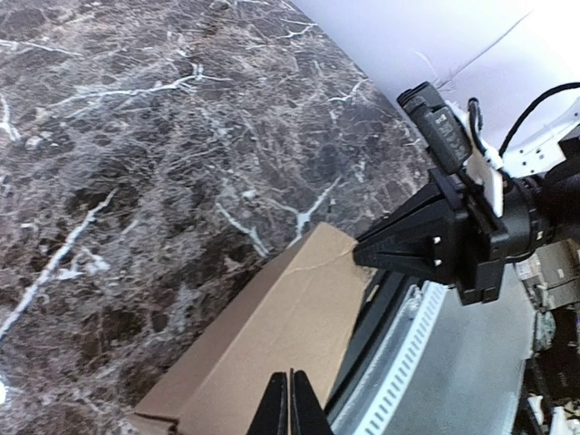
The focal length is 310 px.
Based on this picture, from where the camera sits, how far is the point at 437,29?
0.523 meters

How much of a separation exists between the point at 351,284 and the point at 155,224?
6.70 inches

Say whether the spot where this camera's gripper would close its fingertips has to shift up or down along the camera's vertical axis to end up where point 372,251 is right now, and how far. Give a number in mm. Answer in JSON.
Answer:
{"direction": "up", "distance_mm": 30}

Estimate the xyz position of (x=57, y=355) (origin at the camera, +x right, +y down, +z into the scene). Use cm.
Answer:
(-16.6, 10.1, 17.2)

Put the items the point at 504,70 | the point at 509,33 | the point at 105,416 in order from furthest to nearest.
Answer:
the point at 504,70 → the point at 509,33 → the point at 105,416

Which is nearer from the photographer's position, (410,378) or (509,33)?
(410,378)

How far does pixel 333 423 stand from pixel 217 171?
0.280 m

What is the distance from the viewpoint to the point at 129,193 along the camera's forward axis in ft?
0.831

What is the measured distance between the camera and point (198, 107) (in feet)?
1.094

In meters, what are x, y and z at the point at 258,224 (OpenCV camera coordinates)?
(-0.024, 0.006, 0.312)

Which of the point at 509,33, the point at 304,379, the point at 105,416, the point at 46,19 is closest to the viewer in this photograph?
the point at 304,379

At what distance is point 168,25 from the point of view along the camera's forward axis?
0.365m

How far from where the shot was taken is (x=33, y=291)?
0.179 meters

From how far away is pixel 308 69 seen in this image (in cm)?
49.1

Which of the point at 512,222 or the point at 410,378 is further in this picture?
the point at 410,378

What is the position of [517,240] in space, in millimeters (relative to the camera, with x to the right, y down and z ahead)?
(162, 15, 173)

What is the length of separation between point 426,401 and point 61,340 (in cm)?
40.8

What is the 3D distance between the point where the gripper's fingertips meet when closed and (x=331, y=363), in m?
0.081

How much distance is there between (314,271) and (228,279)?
0.328 ft

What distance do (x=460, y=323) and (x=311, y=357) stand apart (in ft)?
1.280

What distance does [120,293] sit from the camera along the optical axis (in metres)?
0.217

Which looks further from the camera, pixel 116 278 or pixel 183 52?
pixel 183 52

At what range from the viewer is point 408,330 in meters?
0.357

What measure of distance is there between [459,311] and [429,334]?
10.7 cm

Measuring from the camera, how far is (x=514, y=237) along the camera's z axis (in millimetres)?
172

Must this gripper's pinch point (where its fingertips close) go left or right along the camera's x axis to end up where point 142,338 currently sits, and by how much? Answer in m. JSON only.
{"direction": "left", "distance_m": 0.111}

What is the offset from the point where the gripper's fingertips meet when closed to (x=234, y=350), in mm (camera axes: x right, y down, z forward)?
(-27, 13, 55)
